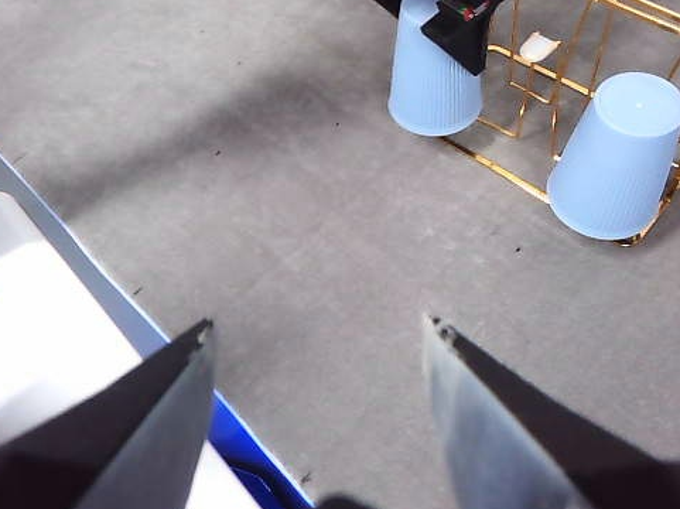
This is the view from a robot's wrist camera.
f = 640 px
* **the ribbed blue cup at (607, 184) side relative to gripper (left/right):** right
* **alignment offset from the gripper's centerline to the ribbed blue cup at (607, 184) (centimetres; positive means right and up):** 19.1, -7.1
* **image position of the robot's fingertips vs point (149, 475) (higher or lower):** higher
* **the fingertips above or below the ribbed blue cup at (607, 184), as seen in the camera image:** below
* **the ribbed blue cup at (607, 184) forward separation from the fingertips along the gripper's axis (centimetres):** 31.4
